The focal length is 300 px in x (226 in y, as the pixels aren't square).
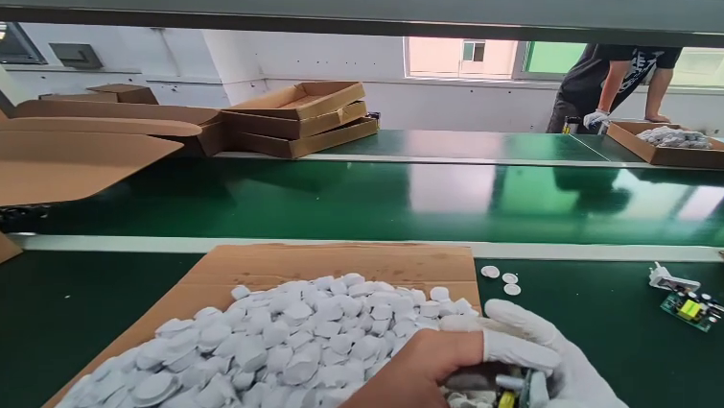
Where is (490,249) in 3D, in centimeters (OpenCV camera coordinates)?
(19.5, 9.4, 43.6)

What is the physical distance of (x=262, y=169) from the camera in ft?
3.279

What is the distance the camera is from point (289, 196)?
1.009m

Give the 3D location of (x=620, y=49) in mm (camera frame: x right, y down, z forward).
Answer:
(1116, -907, 1000)

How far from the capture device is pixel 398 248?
1.537 feet

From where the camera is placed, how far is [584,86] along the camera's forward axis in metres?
1.297

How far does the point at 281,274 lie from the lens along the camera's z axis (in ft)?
1.534

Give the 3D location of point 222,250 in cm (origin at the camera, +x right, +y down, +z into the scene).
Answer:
(-19.4, 8.8, 52.9)

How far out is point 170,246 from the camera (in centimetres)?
54.9

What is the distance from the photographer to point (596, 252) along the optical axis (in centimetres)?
39.8

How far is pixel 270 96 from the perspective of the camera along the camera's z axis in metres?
1.105

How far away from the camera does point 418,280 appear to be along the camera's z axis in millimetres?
414
